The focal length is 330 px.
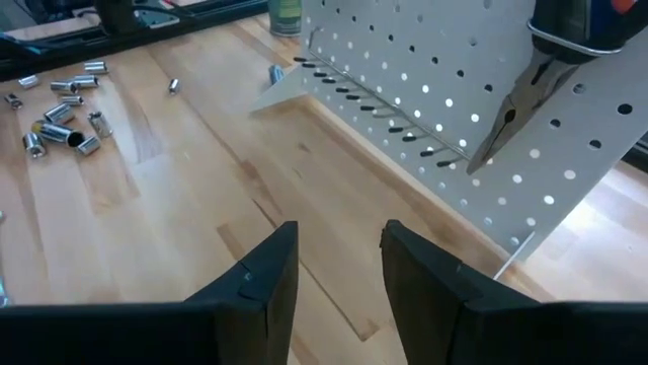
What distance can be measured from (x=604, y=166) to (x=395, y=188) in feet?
0.560

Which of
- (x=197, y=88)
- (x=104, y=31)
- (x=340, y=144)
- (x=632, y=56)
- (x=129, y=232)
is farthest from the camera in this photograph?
(x=104, y=31)

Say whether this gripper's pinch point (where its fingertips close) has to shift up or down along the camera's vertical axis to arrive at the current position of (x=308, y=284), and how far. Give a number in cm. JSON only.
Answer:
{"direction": "down", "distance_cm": 6.6}

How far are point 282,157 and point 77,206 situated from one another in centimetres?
20.7

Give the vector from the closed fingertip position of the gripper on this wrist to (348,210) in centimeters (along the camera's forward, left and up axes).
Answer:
(21.0, -1.5, -1.0)

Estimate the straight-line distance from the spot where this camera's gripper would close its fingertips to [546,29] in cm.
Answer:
15.9

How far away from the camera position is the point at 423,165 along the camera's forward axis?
0.321 m

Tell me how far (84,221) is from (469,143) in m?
0.352

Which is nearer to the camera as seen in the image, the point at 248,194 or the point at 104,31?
the point at 248,194

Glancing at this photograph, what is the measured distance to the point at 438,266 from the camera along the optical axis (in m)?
0.073

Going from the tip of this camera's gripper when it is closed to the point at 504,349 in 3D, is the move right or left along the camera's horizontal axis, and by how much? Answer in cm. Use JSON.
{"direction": "right", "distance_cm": 1.7}

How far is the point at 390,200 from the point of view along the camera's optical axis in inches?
12.92

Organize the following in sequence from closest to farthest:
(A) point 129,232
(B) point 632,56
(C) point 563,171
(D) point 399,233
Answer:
1. (D) point 399,233
2. (B) point 632,56
3. (C) point 563,171
4. (A) point 129,232

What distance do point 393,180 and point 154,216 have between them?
23.8cm

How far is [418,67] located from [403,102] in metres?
0.038

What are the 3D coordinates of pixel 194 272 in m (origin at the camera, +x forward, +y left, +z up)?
(0.273, 0.106, -0.076)

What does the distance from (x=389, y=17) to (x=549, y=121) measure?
5.91 inches

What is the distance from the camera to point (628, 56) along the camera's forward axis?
172mm

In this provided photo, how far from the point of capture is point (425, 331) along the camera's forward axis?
0.074 m

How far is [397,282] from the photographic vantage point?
91 millimetres

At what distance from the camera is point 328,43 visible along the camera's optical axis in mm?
354

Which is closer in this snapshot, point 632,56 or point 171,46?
point 632,56

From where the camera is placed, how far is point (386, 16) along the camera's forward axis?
0.282 metres

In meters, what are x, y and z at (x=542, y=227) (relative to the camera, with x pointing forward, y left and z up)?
(0.248, -0.167, -0.036)

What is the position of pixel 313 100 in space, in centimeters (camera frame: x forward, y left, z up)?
(44.2, 1.2, 10.6)

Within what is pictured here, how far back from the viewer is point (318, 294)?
26.2 centimetres

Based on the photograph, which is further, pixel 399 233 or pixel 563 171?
pixel 563 171
